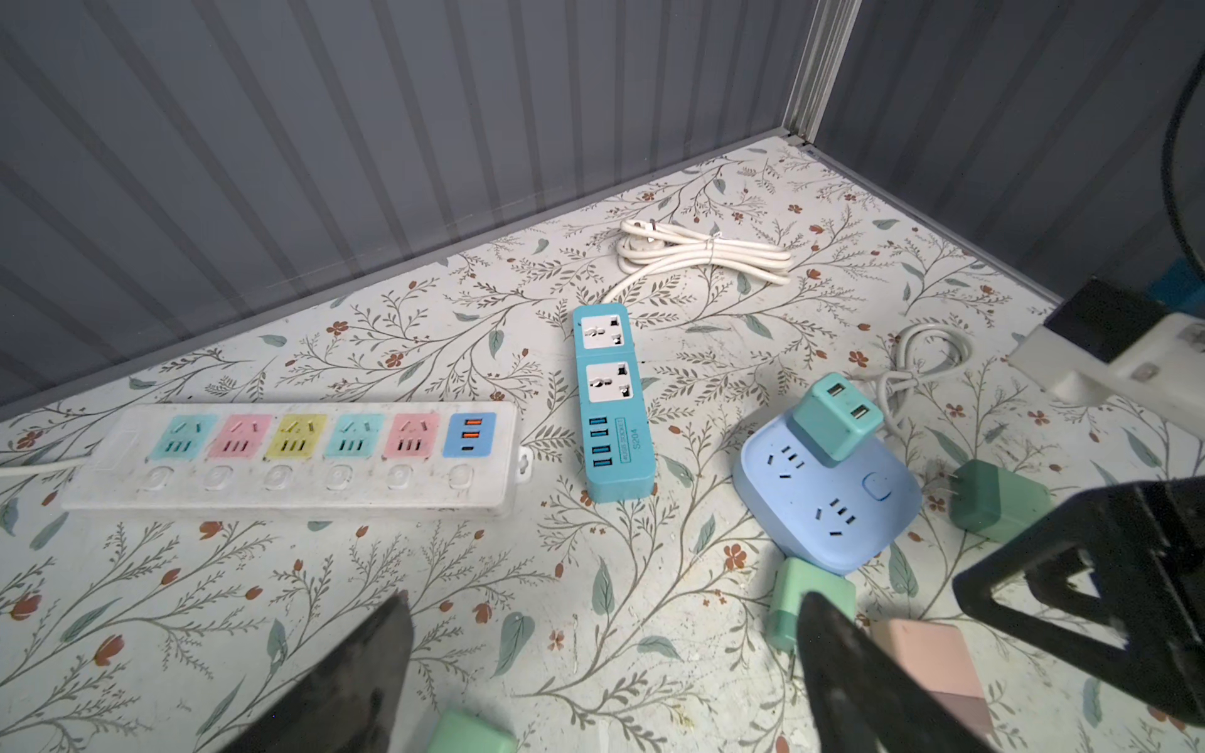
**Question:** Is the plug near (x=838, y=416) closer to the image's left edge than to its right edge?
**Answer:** No

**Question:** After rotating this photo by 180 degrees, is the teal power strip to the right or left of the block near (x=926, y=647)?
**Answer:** Right

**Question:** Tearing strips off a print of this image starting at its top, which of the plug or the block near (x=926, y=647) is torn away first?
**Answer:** The plug

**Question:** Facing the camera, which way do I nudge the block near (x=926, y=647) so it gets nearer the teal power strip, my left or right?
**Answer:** Right

